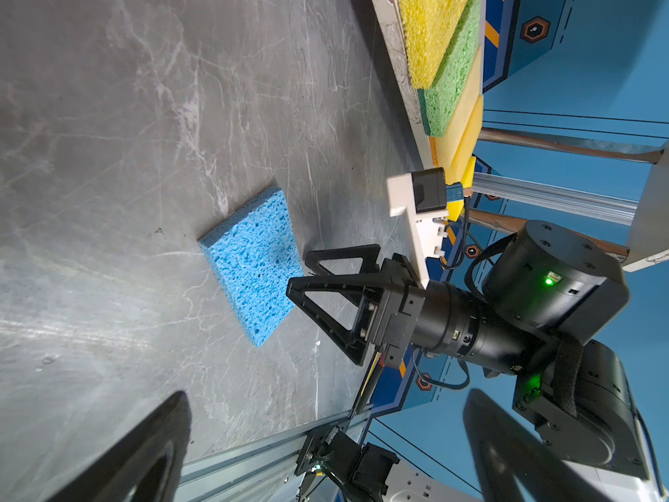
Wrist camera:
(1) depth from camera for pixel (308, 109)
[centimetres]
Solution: I'd estimate 24.3 cm.
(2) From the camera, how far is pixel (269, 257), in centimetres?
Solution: Roughly 23.9 cm from the viewpoint.
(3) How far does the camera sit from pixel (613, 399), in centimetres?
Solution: 20.8 cm, roughly.
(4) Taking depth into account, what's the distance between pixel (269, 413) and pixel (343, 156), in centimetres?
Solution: Looks like 30.2 cm.
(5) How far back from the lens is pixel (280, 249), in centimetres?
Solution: Somewhere near 24.7 cm.
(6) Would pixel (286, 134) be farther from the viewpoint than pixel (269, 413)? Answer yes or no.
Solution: No.
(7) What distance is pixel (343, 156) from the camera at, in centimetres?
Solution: I'd estimate 31.1 cm.
